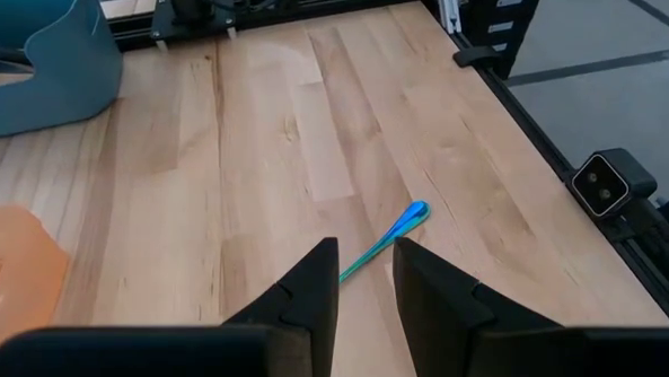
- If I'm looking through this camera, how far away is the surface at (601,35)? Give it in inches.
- 78.6 in
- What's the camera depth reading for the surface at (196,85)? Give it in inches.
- 19.4 in
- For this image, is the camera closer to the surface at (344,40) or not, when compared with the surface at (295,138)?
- No
